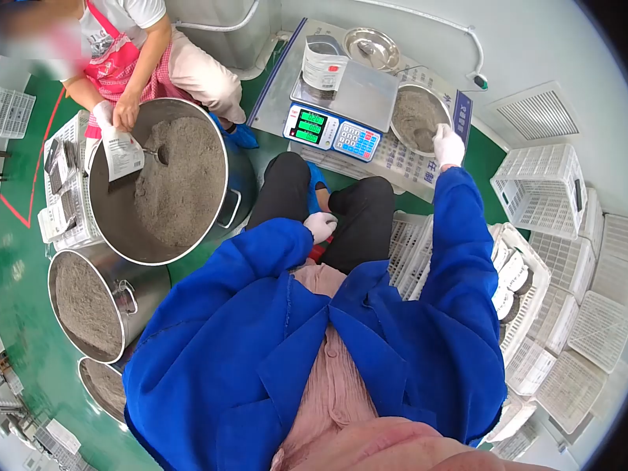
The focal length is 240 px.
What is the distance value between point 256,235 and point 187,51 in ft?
2.108

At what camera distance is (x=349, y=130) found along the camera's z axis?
66.9 centimetres

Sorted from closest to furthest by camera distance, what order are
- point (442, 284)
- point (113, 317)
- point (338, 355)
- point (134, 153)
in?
point (338, 355) < point (442, 284) < point (134, 153) < point (113, 317)

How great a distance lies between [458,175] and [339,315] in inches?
15.47

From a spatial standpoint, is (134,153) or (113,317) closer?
(134,153)

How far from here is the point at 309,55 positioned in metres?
0.405

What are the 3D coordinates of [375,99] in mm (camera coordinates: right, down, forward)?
(193, -405, 625)

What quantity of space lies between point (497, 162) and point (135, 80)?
187.1 centimetres

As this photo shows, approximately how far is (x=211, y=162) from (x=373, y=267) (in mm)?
659

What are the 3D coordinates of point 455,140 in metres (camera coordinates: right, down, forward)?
(0.348, -0.228, 0.476)

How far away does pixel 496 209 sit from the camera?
1294 millimetres

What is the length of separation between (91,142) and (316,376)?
999mm

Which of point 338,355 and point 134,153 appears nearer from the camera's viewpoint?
point 338,355

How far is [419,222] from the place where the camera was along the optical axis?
915 mm

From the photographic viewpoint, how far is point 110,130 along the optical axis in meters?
0.411

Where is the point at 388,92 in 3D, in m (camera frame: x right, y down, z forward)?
(0.238, -0.439, 0.624)

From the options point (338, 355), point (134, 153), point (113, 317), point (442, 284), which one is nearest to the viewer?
point (338, 355)

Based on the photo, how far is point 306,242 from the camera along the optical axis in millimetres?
531

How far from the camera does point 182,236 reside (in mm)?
878

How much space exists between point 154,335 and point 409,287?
0.808m

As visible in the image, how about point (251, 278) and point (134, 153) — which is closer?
point (251, 278)

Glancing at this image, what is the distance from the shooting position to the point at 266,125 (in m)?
0.714

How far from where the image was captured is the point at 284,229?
0.521m
